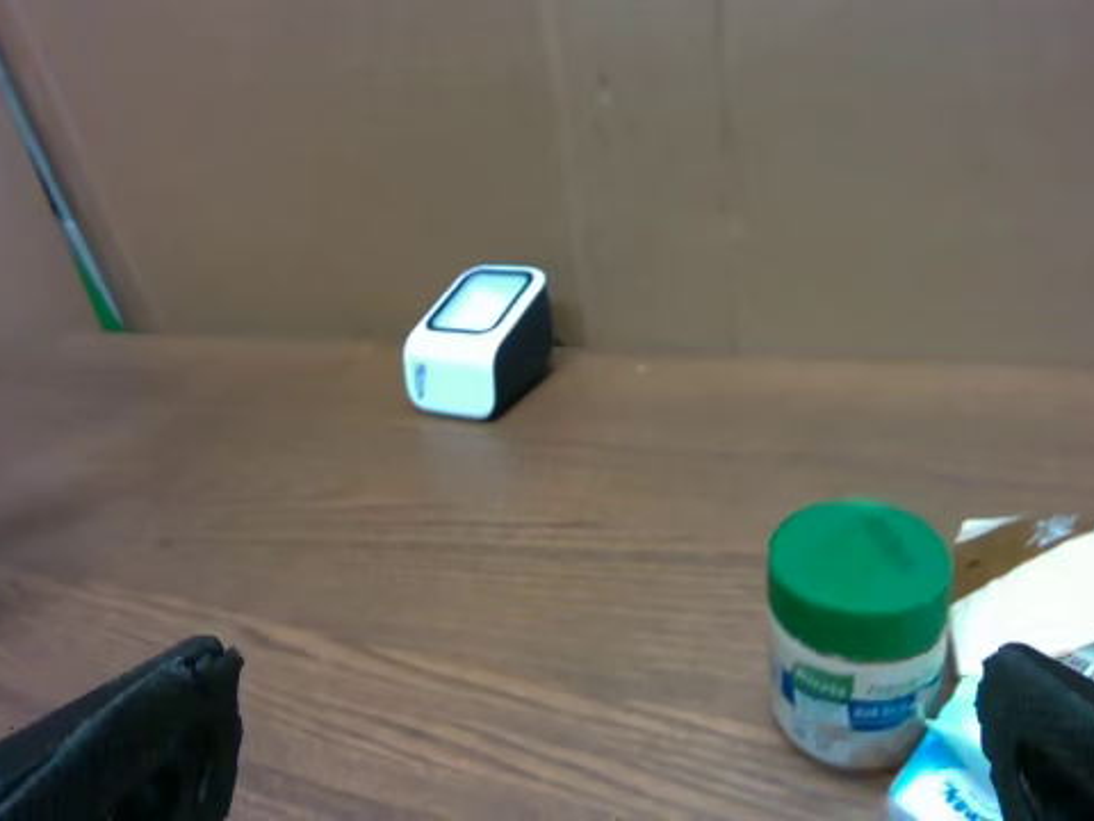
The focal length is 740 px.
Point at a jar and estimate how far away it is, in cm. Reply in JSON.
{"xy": [858, 589], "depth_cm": 25.2}
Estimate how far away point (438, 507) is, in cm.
48.3
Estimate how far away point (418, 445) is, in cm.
56.2
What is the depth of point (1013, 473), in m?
0.440
